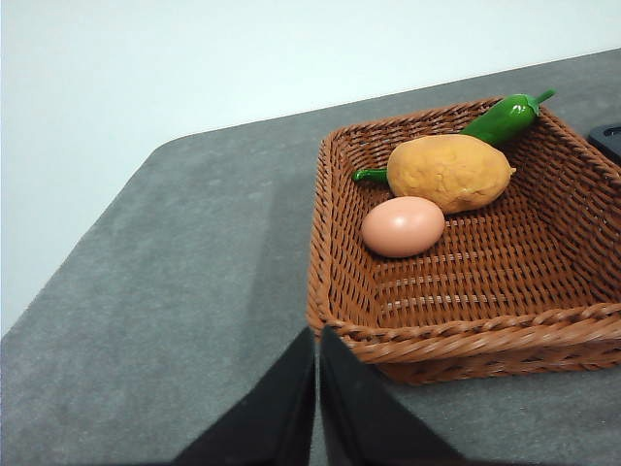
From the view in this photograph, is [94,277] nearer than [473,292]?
No

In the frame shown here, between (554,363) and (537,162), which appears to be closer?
(554,363)

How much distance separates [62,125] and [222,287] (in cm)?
53.5

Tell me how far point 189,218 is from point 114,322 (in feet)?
0.503

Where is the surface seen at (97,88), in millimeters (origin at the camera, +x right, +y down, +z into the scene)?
(-341, -224, 686)

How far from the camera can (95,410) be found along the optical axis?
0.278m

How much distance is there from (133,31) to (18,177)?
1.088ft

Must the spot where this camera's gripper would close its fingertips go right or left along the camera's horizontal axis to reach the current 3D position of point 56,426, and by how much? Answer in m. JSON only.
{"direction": "left", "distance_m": 0.162}

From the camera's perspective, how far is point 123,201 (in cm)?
55.4

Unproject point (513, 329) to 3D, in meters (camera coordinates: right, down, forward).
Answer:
(0.083, 0.041, 0.188)

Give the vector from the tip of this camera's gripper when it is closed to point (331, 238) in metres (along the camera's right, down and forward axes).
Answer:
(0.008, -0.027, 0.155)

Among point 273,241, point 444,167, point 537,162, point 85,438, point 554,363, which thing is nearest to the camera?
point 554,363

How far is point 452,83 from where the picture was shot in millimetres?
692

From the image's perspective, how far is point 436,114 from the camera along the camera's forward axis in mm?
420

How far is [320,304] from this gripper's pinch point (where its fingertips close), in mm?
100

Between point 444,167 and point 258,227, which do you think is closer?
point 444,167

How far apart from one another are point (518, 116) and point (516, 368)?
0.221m

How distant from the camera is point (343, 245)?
0.291 m

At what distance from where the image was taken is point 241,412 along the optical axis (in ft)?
0.262

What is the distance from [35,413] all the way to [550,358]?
0.309 meters

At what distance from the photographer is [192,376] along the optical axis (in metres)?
0.285

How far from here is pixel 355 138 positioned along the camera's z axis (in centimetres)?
43.3

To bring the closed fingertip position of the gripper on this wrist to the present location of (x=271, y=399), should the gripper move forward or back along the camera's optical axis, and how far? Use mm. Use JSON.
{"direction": "back", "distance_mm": 39}

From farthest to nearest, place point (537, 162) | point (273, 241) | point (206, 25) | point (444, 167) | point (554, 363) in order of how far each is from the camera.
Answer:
point (206, 25) > point (273, 241) > point (537, 162) > point (444, 167) > point (554, 363)

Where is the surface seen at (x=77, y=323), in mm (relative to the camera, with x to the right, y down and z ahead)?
(-194, 73, 357)

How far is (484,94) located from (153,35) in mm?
485

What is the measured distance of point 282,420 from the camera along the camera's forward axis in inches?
3.04
